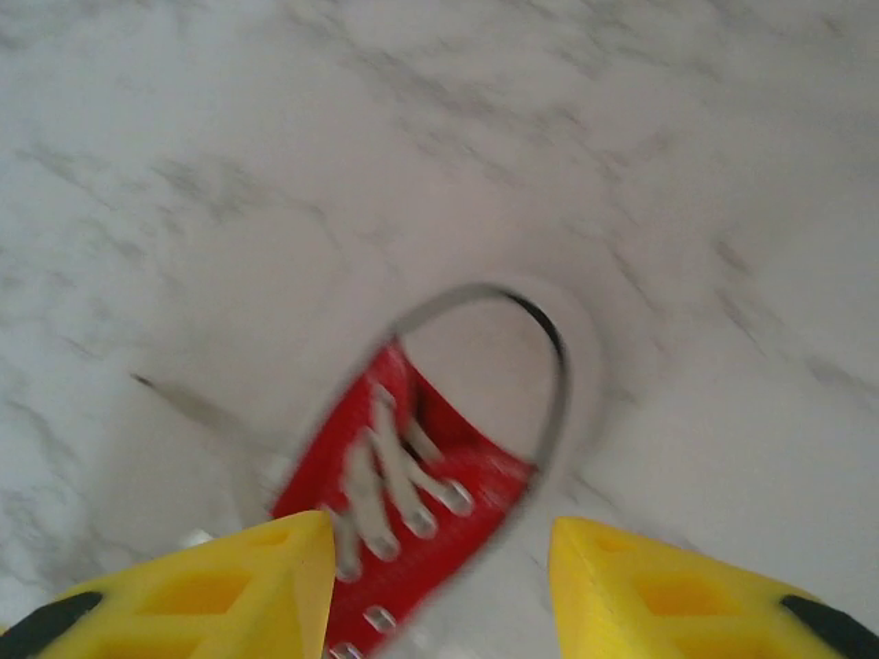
<question>Relative to the gripper, how far over to the left or right is the shoe near (426, 474)? I need it in cm.</question>
<answer>left: 0.6 centimeters</answer>
<question>How far ahead of your fingertips is the shoe near (426, 474), counting only the way the gripper faces? I need it in cm.</question>
<answer>roughly 7.8 centimeters</answer>
